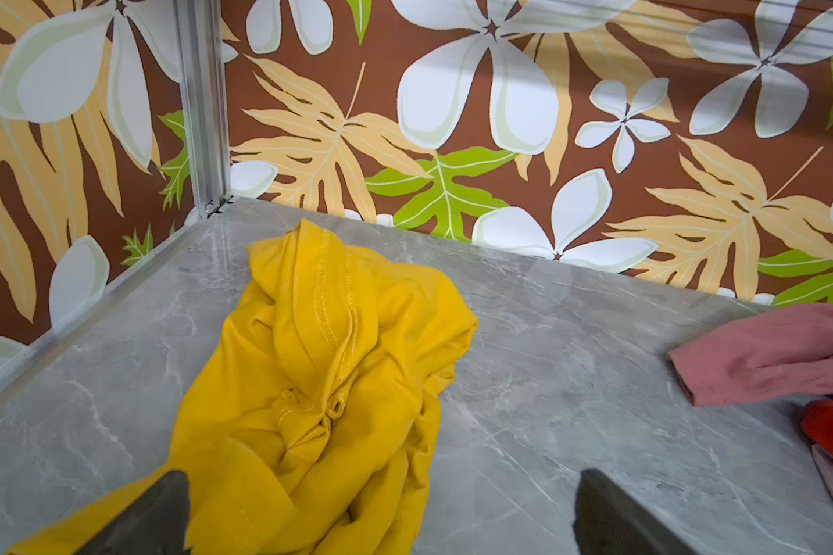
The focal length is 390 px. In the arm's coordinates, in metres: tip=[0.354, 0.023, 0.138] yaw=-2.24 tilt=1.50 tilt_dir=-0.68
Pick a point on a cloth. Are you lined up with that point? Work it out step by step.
Cloth: at (804, 348)
Going straight down, the gripper lands: below the image
Gap right in the image ~ 0.390 m
Gap up in the image ~ 0.201 m
Image right, in the arm's axes = (cos(yaw), sin(yaw)) = (cos(-2.24), sin(-2.24)) = (-0.620, -0.784)
Image up, in the arm's axes = (-sin(yaw), cos(yaw)) = (0.784, -0.620)
Move = gap right * image right + gap up * image up = 0.390 * (-0.620, -0.784) + 0.201 * (0.784, -0.620) = (-0.084, -0.430) m
New position = tip + move = (0.354, 0.023) + (-0.084, -0.430) = (0.270, -0.407) m
Length of the move = sqrt((-0.084)**2 + (-0.430)**2) = 0.438 m
Lined up (within 0.02 m)? 0.438 >= 0.02, so no
